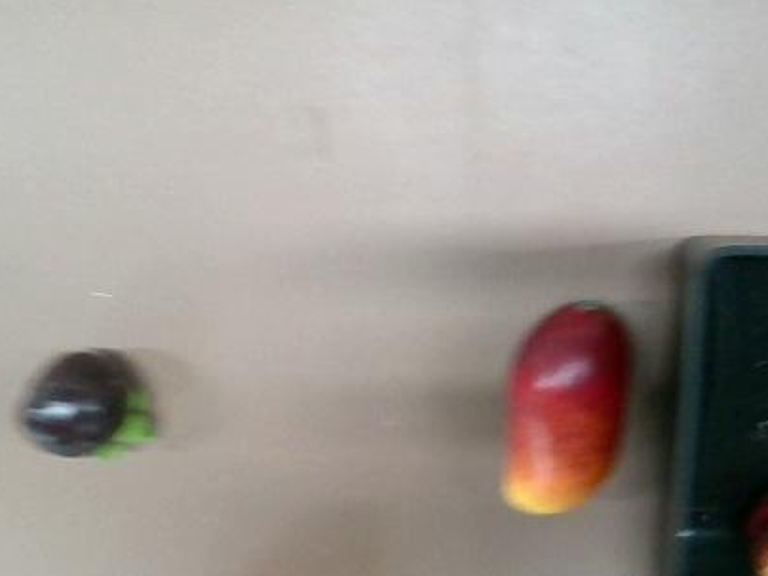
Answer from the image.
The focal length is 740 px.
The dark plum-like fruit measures seventy-four millimetres across.
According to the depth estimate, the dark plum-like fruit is four hundred seventeen millimetres from the camera.
